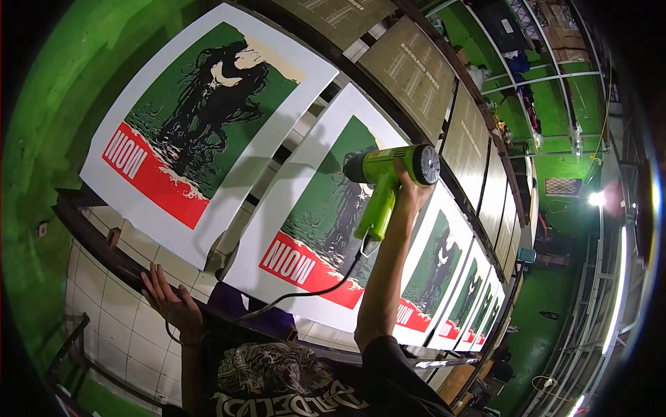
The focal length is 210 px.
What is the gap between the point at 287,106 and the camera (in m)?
0.470

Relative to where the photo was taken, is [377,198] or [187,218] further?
[187,218]

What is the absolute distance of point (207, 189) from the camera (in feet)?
1.330

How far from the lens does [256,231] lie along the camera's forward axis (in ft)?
1.535

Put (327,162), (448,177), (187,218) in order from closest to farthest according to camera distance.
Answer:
(187,218)
(327,162)
(448,177)

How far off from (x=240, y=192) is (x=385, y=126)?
0.473 m

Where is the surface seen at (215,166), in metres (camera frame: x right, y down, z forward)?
(-0.237, -0.103, 0.409)

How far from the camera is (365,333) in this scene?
0.384 meters

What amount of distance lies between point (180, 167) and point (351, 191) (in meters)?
0.431

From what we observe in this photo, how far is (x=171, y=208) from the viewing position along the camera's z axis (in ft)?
1.219

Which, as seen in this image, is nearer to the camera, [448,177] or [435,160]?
[435,160]

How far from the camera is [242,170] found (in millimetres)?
436

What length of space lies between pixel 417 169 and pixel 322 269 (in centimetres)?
35.4

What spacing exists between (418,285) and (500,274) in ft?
4.958

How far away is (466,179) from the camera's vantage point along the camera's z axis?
2.878 feet

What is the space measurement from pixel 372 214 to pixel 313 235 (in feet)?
0.753

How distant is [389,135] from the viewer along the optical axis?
0.623 metres

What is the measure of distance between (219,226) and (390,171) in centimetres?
36.3

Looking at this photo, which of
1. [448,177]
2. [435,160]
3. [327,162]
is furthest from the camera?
[448,177]

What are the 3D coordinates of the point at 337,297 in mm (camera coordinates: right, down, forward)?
(34, 238, 582)

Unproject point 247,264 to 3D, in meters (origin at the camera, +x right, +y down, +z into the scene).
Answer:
(-0.180, 0.115, 0.464)

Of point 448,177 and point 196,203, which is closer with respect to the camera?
point 196,203

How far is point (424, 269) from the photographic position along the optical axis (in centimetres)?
75.2
